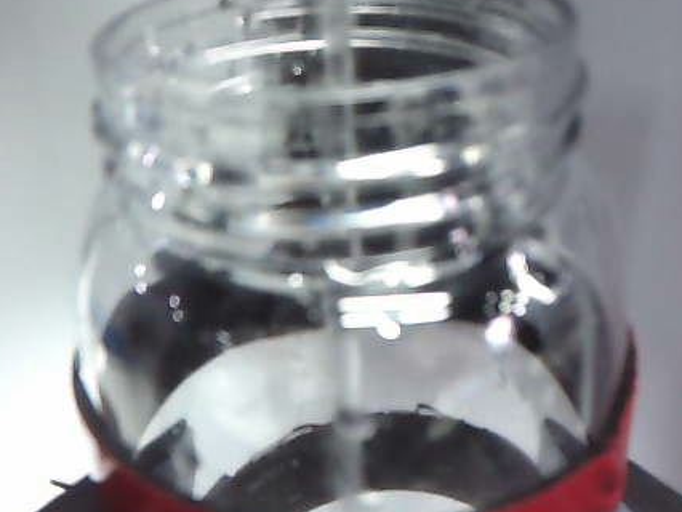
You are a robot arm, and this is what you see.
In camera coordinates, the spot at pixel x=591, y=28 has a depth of 3.7 in.
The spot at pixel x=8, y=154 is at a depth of 5.5 in.
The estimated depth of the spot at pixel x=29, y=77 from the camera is 5.1 in.
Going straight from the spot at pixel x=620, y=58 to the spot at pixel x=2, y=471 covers 7.9 in.
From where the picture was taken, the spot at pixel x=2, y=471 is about 8.5 in away.
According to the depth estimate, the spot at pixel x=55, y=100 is 5.1 in from the camera.
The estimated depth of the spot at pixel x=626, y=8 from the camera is 3.6 in.
